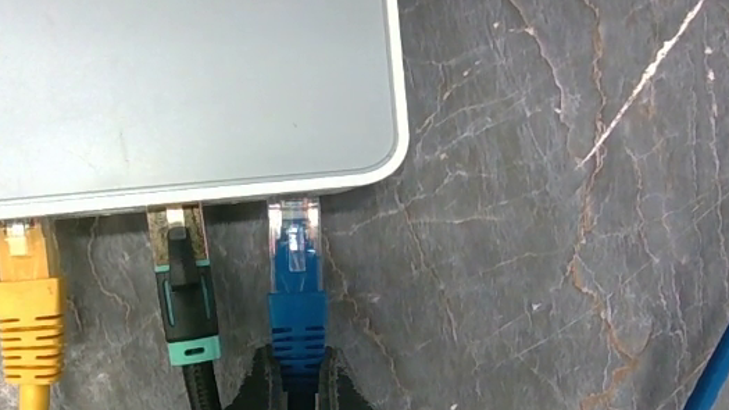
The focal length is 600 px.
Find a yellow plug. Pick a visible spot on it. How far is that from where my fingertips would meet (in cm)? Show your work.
Where the fingertips would meet: pixel (306, 360), depth ≈ 14.9 cm
Yellow plug: pixel (29, 288), depth ≈ 12.2 cm
Forward = object depth - fingertip depth = 12.2 - 14.9 = -2.7 cm
Right of the fingertips ≈ -5.6 cm
Down from the fingertips ≈ -1.8 cm
Straight-line distance = √(forward² + right² + down²) = √((-2.7)² + (-5.6)² + (-1.8)²) = 6.5 cm
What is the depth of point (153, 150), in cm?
12.0
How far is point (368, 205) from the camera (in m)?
0.15
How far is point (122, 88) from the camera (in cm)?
11.8
